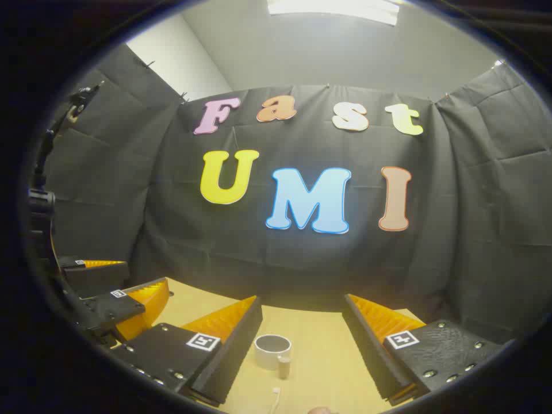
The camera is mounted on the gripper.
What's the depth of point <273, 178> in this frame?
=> Approximately 816 millimetres
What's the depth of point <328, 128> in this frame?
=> Approximately 814 millimetres
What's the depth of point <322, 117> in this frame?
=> Approximately 843 millimetres
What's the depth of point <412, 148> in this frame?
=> Approximately 678 millimetres
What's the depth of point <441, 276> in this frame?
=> Approximately 521 millimetres
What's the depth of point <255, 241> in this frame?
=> Approximately 778 millimetres
